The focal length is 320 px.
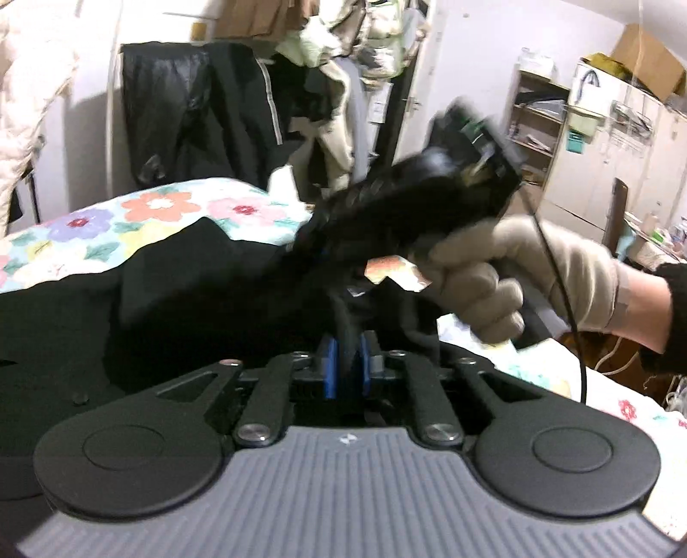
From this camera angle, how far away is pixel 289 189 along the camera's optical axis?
1150mm

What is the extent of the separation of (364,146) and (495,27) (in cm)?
175.8

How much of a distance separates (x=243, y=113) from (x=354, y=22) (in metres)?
0.676

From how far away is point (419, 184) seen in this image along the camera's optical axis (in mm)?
159

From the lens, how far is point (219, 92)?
0.892 metres

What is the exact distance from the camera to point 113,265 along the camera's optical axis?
0.393 metres

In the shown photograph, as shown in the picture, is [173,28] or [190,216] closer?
[190,216]

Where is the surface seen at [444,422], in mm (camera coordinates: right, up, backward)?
(21, -33, -62)

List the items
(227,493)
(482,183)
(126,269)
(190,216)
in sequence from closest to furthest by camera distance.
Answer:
(227,493)
(482,183)
(126,269)
(190,216)

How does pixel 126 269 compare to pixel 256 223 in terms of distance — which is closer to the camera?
pixel 126 269

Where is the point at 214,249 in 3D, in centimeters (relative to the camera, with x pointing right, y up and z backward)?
(-17.1, 2.9, -38.7)

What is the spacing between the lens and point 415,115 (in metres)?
2.373

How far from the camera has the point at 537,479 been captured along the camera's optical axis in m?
0.043

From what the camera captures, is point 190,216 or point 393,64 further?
point 393,64

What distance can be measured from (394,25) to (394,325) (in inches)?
62.23

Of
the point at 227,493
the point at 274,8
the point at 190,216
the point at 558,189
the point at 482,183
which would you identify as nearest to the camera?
the point at 227,493

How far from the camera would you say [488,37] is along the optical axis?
6.119 feet

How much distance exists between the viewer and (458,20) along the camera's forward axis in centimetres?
193.5

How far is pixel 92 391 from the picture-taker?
0.712ft

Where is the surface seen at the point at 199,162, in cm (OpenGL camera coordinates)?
(-49.0, 36.3, -93.6)

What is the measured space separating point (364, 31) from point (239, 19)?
0.585 metres

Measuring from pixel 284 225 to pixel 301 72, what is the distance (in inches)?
35.87
